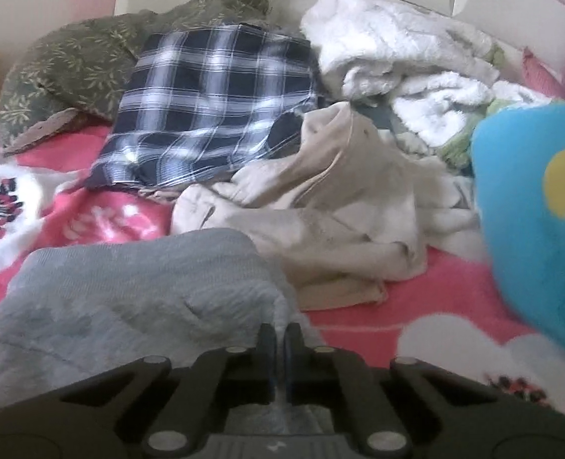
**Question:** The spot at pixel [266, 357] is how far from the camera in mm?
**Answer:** 96

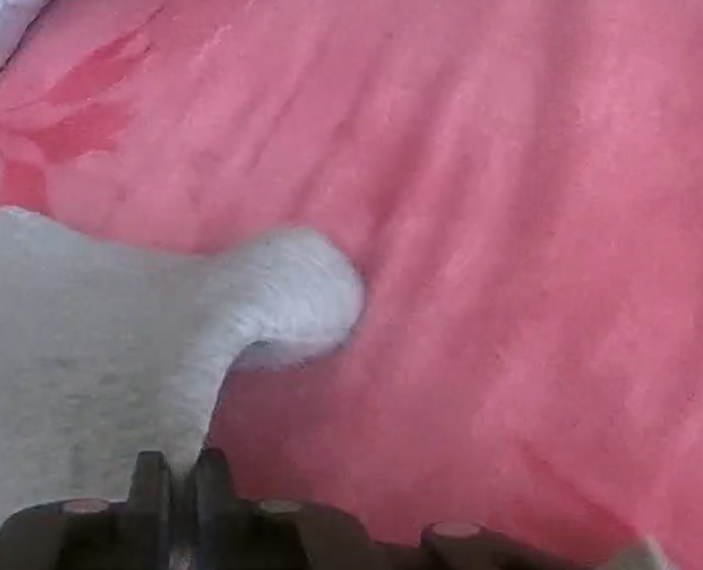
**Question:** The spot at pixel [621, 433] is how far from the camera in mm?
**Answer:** 132

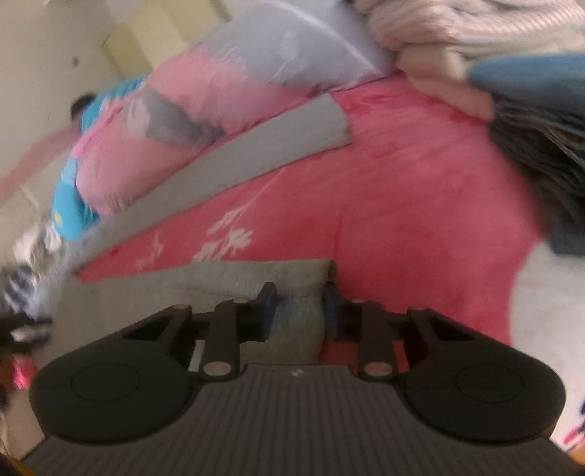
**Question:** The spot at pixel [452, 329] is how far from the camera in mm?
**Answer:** 72

